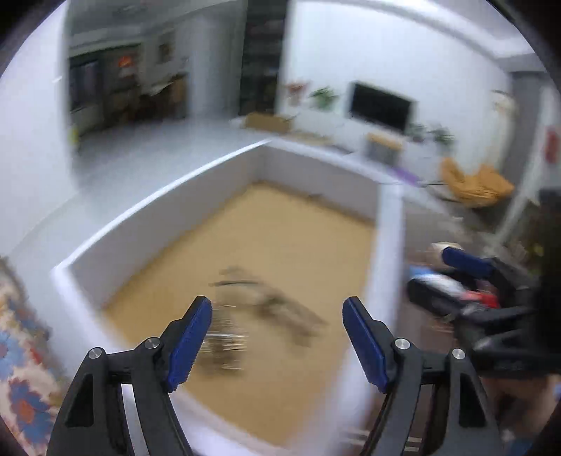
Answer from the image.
Input: what depth is the point at (322,290) at
Tell me briefly.
Output: The point at (322,290) sits about 0.29 m away.
Input: How far into the scene is the point at (256,368), counting from the camera? Tell me briefly.
Output: It's 0.21 m away.
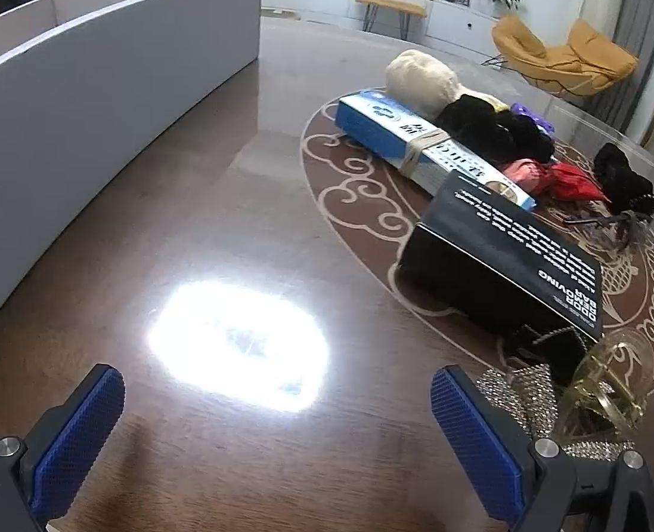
Input: what depth is the point at (165,208) at
Tell me briefly.
Output: The point at (165,208) sits about 0.18 m away.
Input: How far into the scene is the point at (442,436), counting from the camera? Tell me briefly.
Output: It's 0.12 m away.
